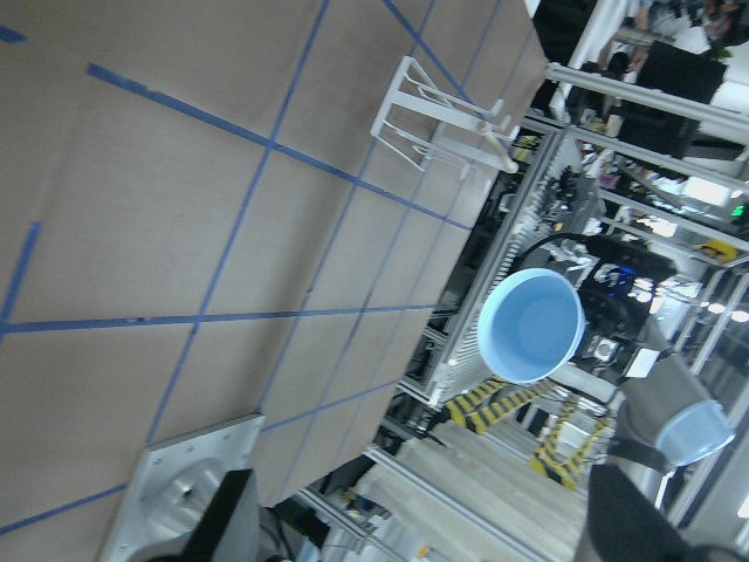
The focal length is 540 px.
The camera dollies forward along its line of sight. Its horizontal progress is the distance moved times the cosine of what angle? ~23°
